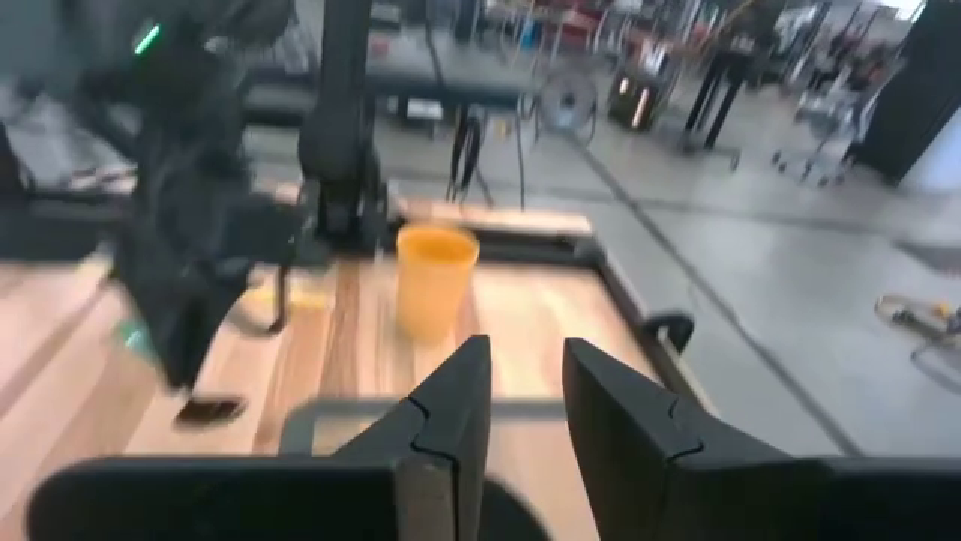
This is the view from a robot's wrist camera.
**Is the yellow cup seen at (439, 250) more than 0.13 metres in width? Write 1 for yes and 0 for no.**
0

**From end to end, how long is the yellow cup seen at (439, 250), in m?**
0.119

